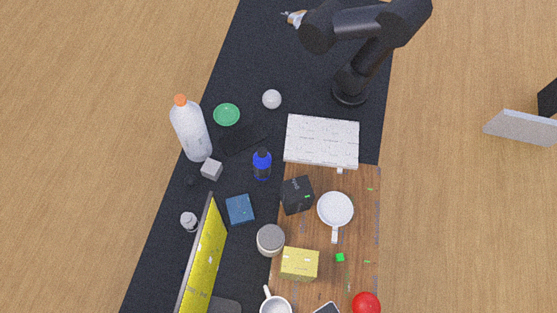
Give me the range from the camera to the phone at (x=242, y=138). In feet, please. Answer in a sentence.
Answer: The camera is separated from the phone at (x=242, y=138) by 4.0 feet.
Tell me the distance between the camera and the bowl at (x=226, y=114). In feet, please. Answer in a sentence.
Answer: The photo places the bowl at (x=226, y=114) at a depth of 4.2 feet.
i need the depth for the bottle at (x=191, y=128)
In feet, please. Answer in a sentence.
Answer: From the lens, the bottle at (x=191, y=128) is about 3.3 feet away.
